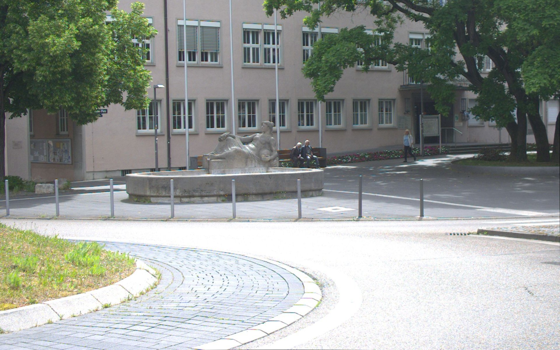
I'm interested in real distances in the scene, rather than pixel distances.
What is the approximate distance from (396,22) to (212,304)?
40926 millimetres

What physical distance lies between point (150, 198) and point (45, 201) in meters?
3.92

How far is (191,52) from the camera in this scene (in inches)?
1880

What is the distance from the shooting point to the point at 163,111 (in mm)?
41804

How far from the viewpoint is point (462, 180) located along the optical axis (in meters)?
36.0

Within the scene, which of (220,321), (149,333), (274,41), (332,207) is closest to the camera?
(149,333)

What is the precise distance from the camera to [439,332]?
888 cm

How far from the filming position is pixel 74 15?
3365 cm

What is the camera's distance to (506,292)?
37.3 feet

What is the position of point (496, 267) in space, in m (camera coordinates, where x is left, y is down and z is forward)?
(-3.08, 1.34, 14.07)

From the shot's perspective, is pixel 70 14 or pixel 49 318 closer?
pixel 49 318

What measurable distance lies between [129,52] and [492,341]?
30.3 metres

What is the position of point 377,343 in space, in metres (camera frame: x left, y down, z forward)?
(-0.84, 1.45, 8.48)

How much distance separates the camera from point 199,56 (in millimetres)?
52316

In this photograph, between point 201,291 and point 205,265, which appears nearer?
point 201,291

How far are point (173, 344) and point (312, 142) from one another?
44193mm

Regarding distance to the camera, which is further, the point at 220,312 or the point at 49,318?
the point at 220,312

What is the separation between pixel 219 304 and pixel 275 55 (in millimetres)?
41110

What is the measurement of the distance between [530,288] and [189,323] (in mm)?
4629

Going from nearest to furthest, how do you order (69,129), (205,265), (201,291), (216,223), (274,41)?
(201,291)
(205,265)
(216,223)
(69,129)
(274,41)

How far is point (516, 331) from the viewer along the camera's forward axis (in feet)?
29.4

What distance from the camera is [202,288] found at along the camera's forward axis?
11612mm

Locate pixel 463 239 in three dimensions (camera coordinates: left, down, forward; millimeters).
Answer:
(-3409, 1244, 18443)
